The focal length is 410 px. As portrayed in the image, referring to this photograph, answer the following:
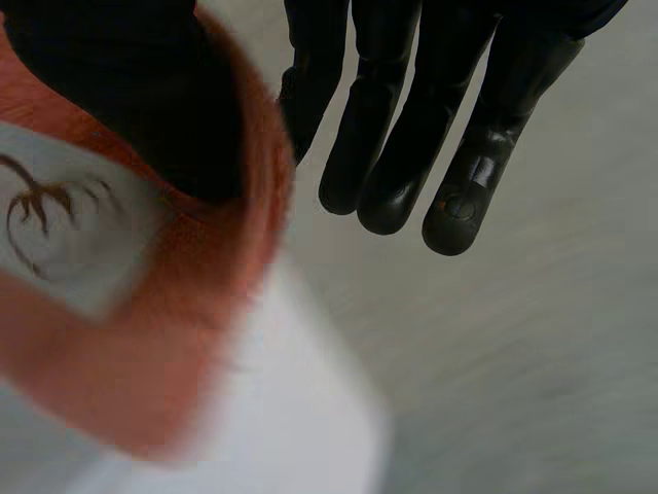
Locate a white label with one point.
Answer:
(73, 238)

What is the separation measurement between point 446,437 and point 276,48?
0.683m

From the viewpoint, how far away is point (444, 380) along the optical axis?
2.134 feet

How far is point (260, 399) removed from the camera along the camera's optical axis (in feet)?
1.384

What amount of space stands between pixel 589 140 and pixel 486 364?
1.148ft

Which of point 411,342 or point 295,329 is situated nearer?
point 295,329

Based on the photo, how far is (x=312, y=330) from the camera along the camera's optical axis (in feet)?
1.864

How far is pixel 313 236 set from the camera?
67.0 centimetres

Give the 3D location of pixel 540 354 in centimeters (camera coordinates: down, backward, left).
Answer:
(16.4, -59.5, -31.8)

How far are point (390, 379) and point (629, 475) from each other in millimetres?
363

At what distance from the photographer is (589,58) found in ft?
1.619

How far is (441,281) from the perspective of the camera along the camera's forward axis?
61.8cm

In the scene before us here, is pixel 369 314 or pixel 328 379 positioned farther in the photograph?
pixel 369 314

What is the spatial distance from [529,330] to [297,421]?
1.207 feet

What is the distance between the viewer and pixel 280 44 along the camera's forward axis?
2.012 ft

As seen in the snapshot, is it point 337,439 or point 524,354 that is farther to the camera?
point 524,354

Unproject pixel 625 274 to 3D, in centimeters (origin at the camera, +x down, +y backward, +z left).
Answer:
(4.1, -53.4, -40.0)

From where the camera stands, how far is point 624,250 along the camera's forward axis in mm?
528
